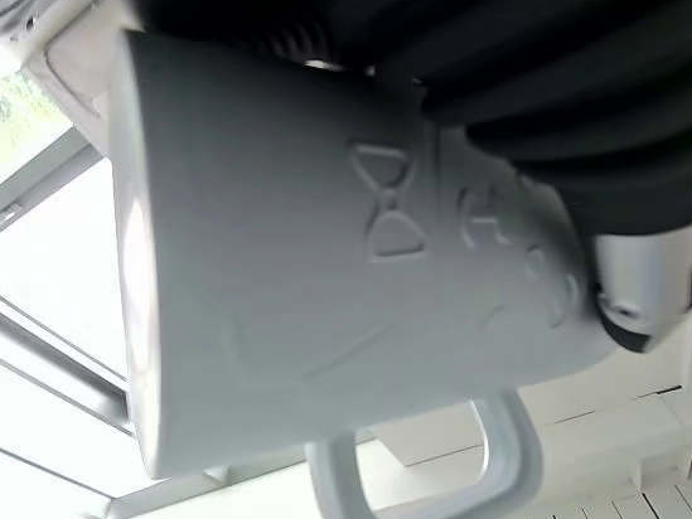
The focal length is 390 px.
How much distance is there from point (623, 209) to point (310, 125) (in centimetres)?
5.1

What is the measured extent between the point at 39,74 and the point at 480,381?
3.963 feet

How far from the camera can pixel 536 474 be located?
3.52 inches

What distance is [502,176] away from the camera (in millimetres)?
75

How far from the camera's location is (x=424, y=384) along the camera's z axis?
7.2cm

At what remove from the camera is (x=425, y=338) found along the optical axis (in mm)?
70

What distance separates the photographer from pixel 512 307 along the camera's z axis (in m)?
0.077

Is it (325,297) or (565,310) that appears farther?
(565,310)

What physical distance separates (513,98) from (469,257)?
0.089 feet

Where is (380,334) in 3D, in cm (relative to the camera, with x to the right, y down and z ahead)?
(0.6, 1.3, 6.5)

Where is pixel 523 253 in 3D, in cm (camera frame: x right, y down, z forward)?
(3.4, -0.1, 7.6)

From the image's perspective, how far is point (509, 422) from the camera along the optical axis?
8.8 cm

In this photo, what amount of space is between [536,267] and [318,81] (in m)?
0.053

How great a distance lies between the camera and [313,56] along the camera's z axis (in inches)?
2.70

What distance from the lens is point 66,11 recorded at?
2.602 feet

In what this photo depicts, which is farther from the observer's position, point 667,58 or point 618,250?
point 618,250

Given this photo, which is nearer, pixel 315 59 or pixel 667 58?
pixel 667 58

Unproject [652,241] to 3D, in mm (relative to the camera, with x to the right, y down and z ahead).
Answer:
(52, -3, 68)

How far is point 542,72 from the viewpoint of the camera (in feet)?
0.166

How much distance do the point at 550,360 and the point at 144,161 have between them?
0.282ft
